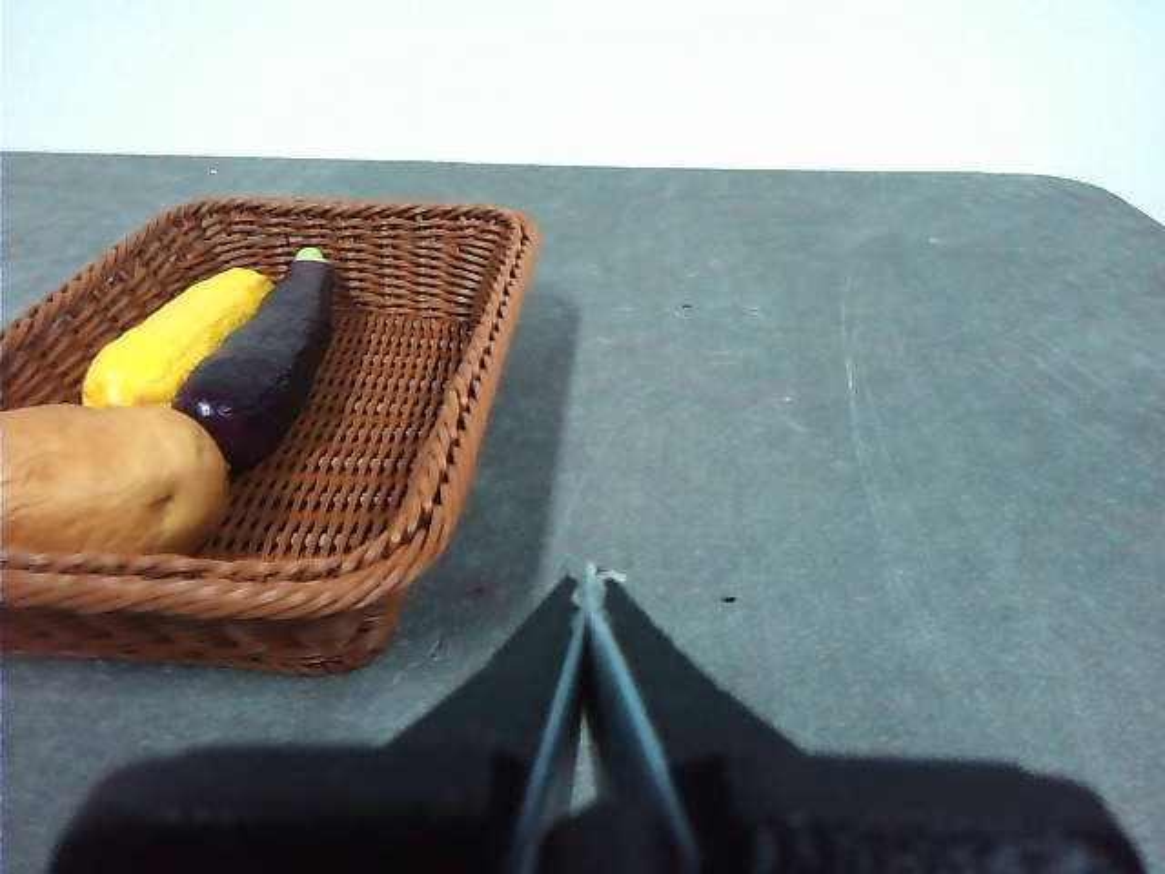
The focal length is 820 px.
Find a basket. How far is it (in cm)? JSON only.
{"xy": [297, 587], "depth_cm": 20.8}
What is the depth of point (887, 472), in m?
0.359
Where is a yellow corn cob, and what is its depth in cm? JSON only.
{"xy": [142, 368], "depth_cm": 31.5}
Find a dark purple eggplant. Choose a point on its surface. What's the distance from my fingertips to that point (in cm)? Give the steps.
Where the fingertips would meet: pixel (596, 592), depth ≈ 13.4 cm
Dark purple eggplant: pixel (248, 390), depth ≈ 30.9 cm
Forward = object depth − fingertip depth = 30.9 − 13.4 = 17.5 cm
Right of the fingertips ≈ -13.1 cm
Down from the fingertips ≈ -4.2 cm
Total distance = √(forward² + right² + down²) = √(17.5² + (-13.1)² + (-4.2)²) = 22.3 cm
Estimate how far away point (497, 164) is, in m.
0.724
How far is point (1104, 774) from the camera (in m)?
0.240
